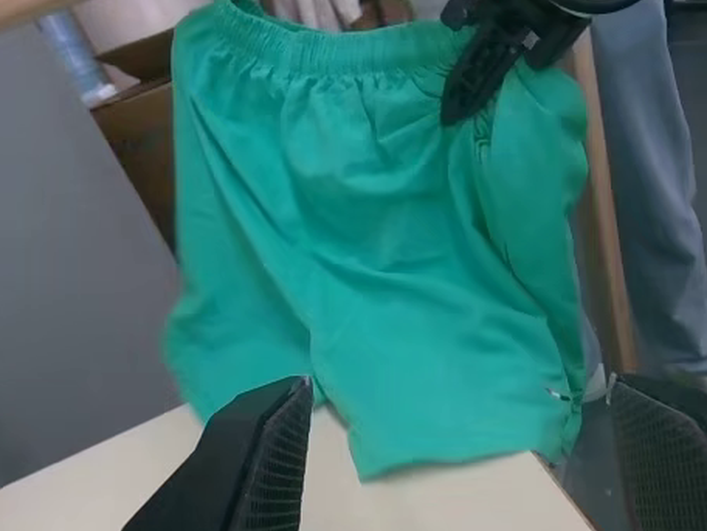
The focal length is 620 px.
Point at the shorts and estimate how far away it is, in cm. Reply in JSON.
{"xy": [368, 230], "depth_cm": 44.8}
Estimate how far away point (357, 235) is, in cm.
45.0
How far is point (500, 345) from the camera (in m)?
0.43
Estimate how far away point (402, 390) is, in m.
0.42
